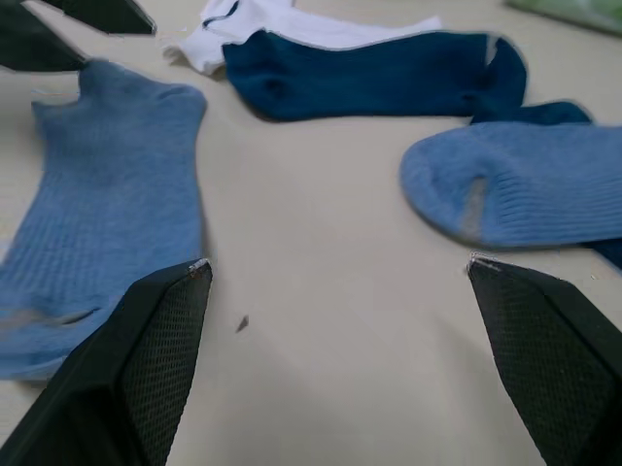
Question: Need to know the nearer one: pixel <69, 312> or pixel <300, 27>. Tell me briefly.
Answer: Pixel <69, 312>, by the look of it.

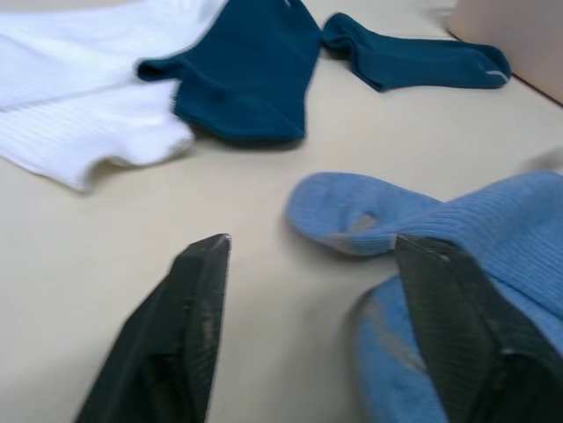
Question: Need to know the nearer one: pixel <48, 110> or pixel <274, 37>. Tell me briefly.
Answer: Pixel <48, 110>, by the look of it.

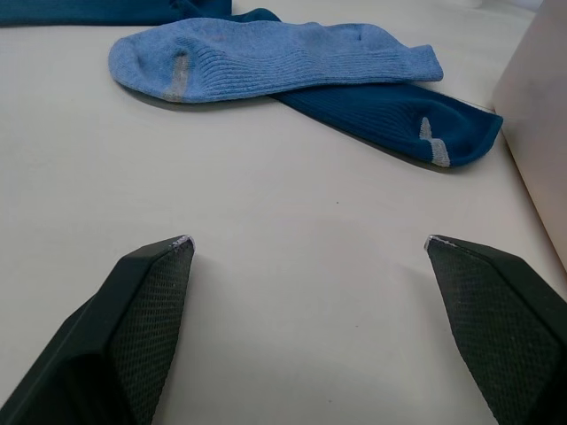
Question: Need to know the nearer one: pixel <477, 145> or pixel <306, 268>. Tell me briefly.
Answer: Pixel <306, 268>, by the look of it.

